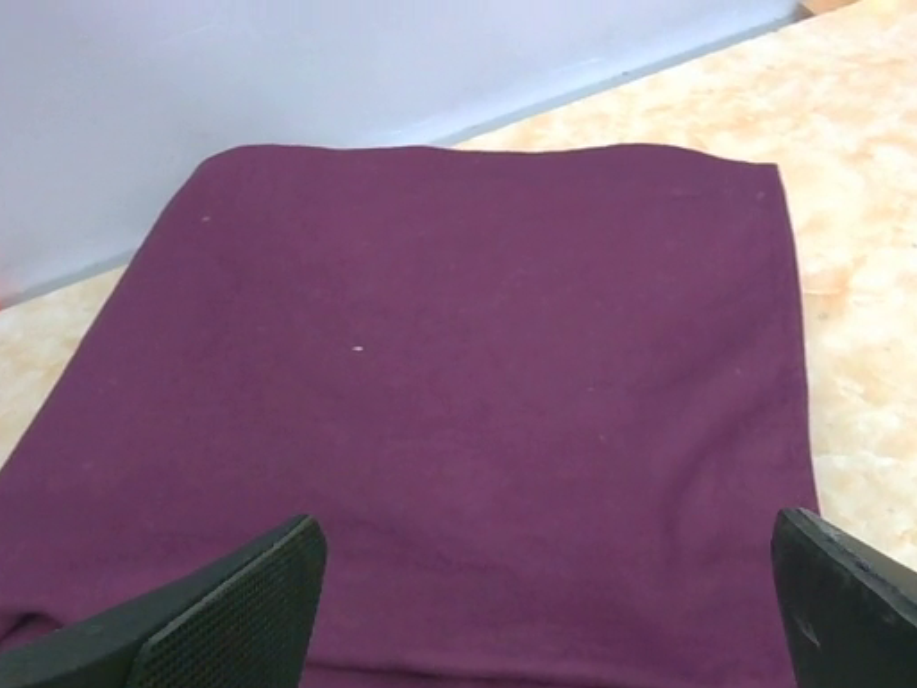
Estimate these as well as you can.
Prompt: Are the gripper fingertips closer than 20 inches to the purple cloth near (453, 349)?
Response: Yes.

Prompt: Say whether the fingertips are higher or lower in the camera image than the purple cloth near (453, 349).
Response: Lower.

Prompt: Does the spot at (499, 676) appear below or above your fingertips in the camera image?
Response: Below.

